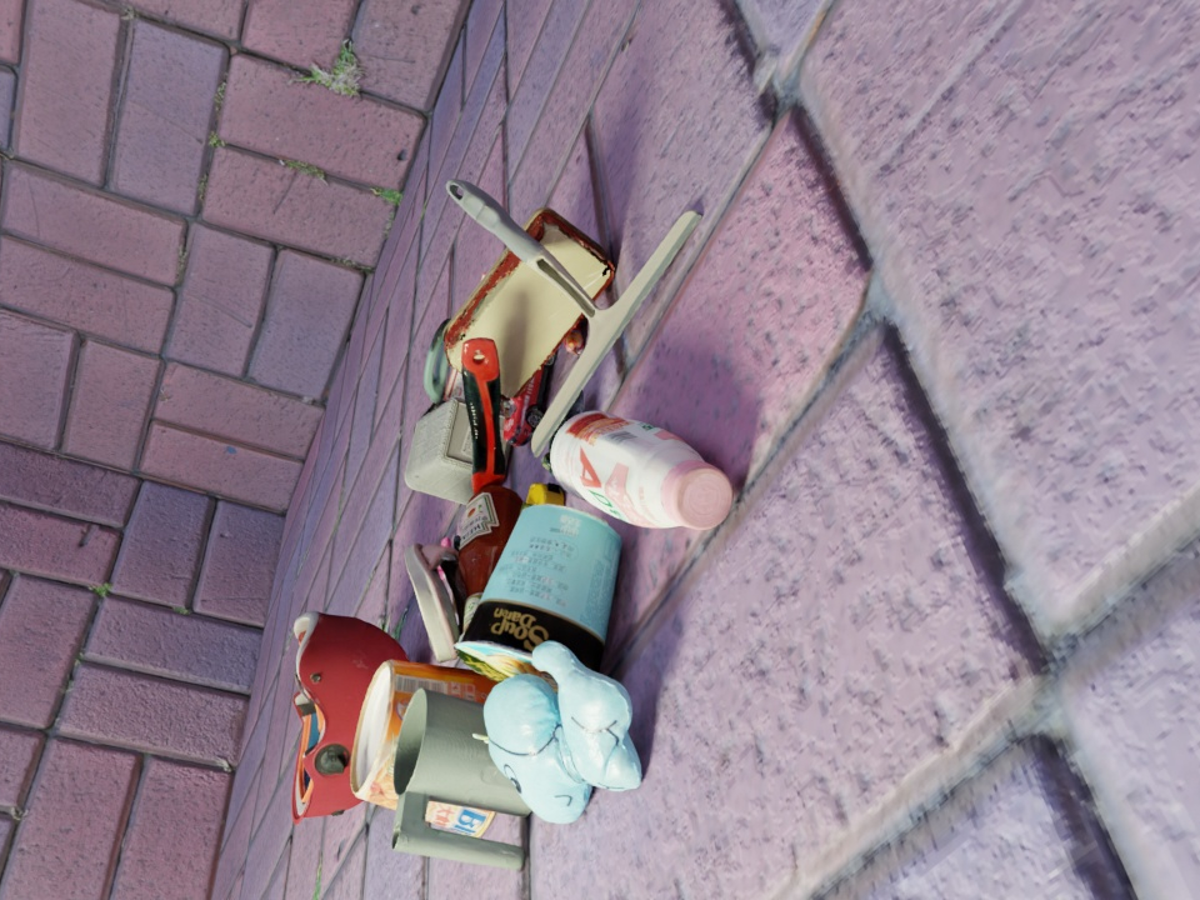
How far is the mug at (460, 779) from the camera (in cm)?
88.4
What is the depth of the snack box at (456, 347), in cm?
131.4
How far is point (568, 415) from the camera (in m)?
0.983
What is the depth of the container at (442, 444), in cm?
127.1
